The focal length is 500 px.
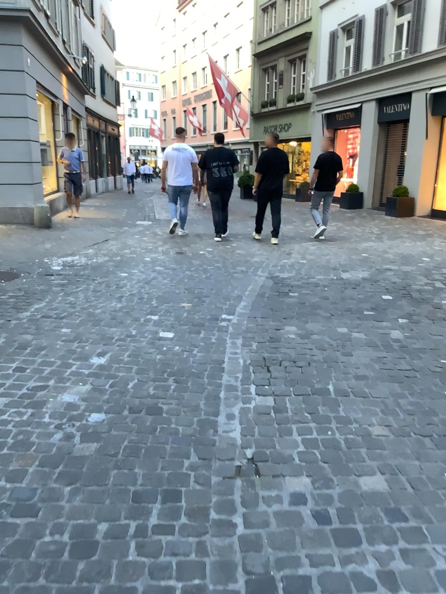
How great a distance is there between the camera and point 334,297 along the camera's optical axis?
188 inches

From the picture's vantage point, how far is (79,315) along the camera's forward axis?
4066mm

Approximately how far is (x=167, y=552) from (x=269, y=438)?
0.83 meters

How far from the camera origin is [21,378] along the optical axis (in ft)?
9.38

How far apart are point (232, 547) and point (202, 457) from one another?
0.55m

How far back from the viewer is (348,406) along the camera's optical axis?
8.71 ft

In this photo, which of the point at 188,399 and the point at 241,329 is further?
the point at 241,329

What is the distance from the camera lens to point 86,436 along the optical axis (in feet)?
7.51

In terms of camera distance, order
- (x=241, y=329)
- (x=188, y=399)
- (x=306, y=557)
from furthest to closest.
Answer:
(x=241, y=329)
(x=188, y=399)
(x=306, y=557)

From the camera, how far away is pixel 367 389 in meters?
2.85

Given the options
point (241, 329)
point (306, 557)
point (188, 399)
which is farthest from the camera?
point (241, 329)

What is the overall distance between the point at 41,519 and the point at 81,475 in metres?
0.27

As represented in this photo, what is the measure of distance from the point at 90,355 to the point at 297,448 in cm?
159

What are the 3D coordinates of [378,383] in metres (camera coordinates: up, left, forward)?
(-0.55, -0.93, 2.94)

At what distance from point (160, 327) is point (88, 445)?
172 centimetres

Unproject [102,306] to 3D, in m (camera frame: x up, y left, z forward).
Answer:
(-0.14, 1.05, 4.35)

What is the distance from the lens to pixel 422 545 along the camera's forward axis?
166 centimetres

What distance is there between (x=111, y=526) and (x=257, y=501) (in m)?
0.55

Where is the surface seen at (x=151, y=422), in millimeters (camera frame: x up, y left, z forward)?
(-653, 352, 2459)

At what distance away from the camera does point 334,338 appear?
3.70 metres

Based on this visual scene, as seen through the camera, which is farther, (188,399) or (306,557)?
(188,399)

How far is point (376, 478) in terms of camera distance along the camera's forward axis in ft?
6.64
